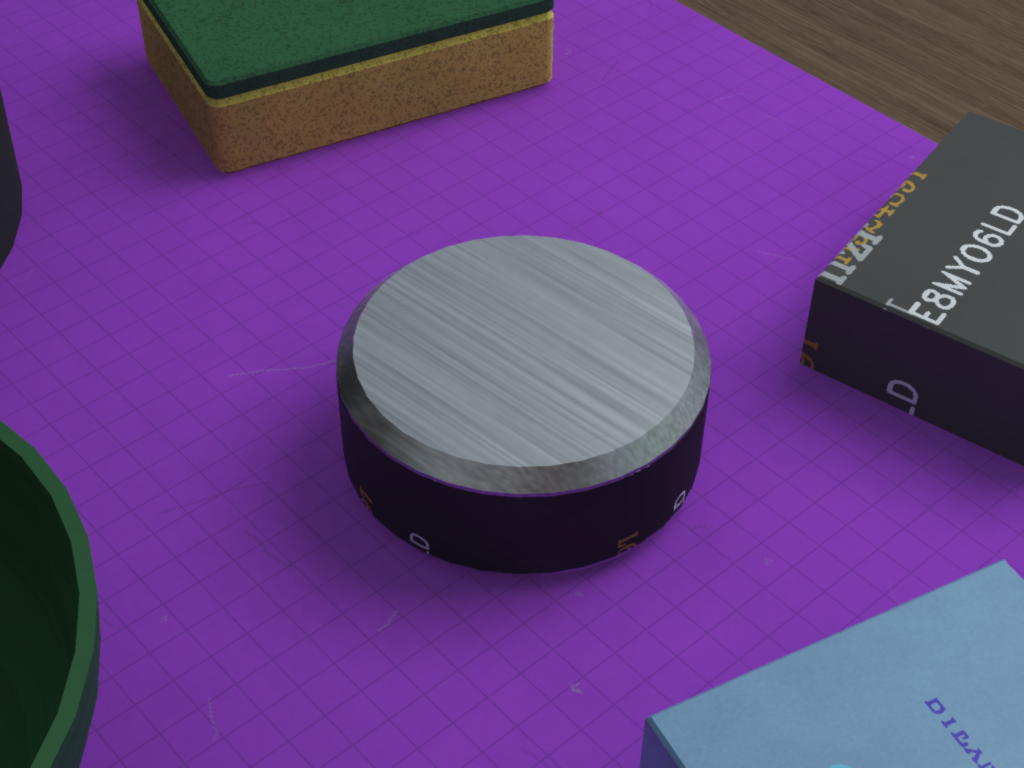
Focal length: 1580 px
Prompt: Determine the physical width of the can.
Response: 8.1 cm.

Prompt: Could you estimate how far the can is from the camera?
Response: 34.2 cm.

